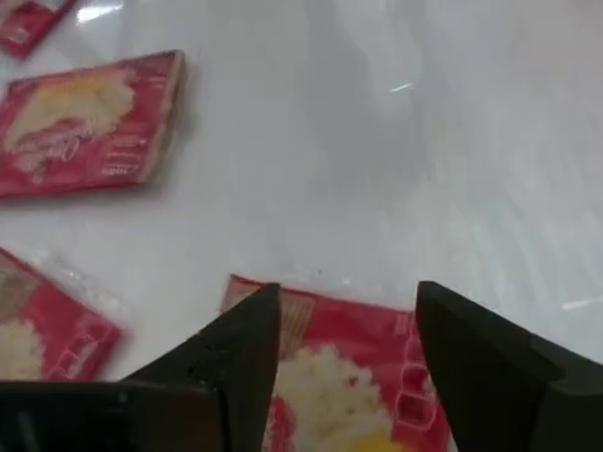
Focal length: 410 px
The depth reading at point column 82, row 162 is 250 millimetres.
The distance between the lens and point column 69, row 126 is 269 millimetres.
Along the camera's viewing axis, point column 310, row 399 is 154 millimetres out.
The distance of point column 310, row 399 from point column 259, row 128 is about 151 millimetres.
